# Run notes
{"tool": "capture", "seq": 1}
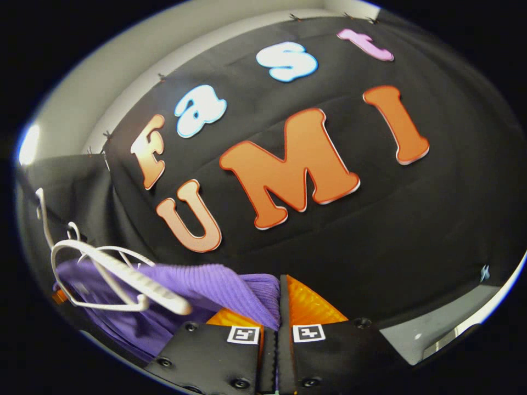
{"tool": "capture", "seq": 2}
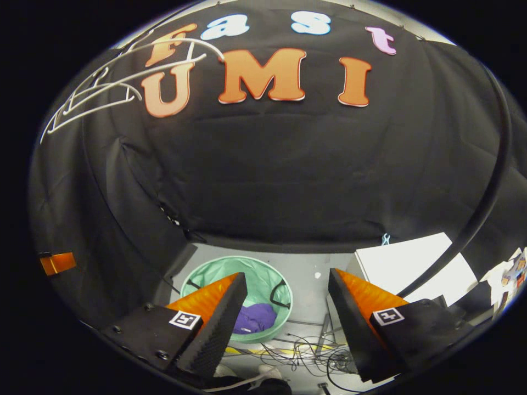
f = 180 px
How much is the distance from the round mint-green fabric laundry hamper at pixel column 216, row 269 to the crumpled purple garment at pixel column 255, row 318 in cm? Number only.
34.9
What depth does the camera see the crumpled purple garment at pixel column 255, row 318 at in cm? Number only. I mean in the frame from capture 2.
66.4
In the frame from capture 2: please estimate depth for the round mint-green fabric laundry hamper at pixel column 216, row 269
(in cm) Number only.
68.0
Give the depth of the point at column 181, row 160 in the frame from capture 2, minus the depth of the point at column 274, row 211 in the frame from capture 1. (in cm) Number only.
29.6
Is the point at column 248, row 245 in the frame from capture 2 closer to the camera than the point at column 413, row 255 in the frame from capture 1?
No.
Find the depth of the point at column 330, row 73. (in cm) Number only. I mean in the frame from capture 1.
39.4
